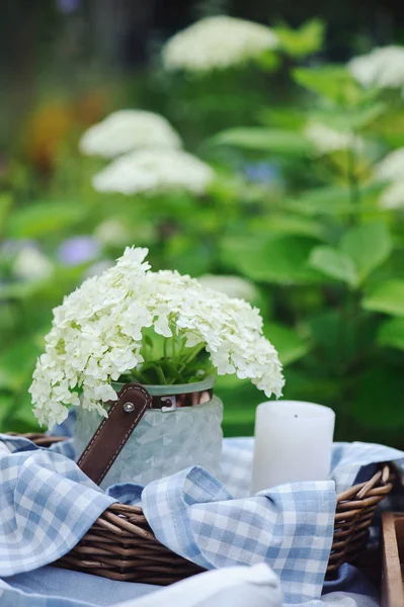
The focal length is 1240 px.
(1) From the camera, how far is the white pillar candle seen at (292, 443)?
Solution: Maybe 45.5 inches.
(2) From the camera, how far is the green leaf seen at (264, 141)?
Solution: Maybe 68.6 inches.
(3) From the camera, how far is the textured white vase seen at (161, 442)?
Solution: Maybe 44.1 inches.
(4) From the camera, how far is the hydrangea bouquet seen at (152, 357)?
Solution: Maybe 46.0 inches.
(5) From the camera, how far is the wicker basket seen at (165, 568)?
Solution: Maybe 41.7 inches.
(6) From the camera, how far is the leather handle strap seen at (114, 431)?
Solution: Maybe 43.3 inches.
